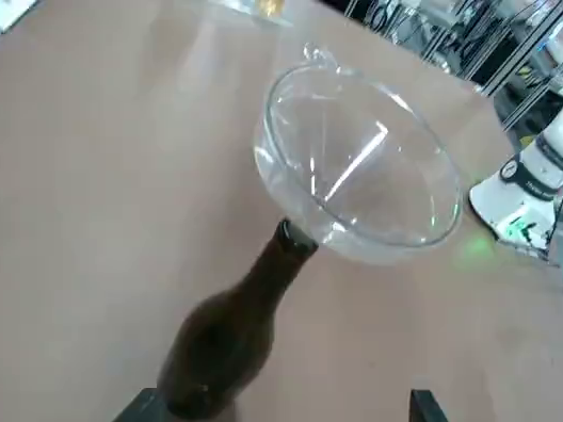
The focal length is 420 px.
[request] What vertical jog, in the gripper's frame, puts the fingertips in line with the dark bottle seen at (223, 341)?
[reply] The TCP, moving up or down in the gripper frame to center on the dark bottle seen at (223, 341), needs to go 1.5 inches down.
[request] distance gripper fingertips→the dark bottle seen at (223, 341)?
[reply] The dark bottle seen at (223, 341) is 7.7 inches away.
